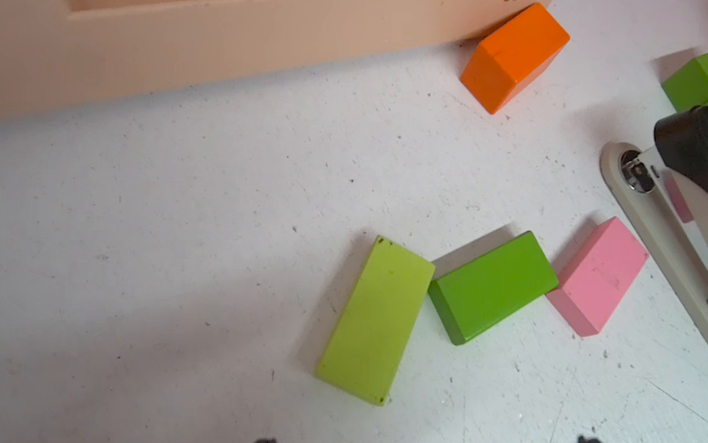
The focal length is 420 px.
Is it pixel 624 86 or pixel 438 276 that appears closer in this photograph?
pixel 438 276

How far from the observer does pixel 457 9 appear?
0.708 feet

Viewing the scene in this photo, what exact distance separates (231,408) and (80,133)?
0.399 feet

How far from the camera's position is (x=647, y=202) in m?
0.22

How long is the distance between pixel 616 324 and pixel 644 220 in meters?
0.06

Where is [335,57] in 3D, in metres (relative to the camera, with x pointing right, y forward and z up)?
(-0.007, 0.217, 0.078)

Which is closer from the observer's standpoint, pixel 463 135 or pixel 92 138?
pixel 92 138

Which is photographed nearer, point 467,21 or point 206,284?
point 206,284

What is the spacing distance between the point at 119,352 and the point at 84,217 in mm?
52

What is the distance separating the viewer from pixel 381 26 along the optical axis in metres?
0.21

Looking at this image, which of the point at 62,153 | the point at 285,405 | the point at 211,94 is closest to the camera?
the point at 285,405

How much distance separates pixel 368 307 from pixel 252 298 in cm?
4.8

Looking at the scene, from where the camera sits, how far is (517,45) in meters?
0.22

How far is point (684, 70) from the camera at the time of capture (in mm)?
256

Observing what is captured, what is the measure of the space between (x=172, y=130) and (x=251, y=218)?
51 mm

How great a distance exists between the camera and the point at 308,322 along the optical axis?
17.9 cm

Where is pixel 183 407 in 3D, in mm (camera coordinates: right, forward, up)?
(-60, 163, -63)

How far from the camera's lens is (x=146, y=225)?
18.3 cm

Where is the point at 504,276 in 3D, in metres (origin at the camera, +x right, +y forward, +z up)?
(0.071, 0.185, -0.024)

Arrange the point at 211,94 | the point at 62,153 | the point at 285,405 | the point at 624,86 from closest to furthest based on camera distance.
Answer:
1. the point at 285,405
2. the point at 62,153
3. the point at 211,94
4. the point at 624,86

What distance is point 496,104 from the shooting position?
0.23 m

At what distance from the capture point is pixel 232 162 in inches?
7.81
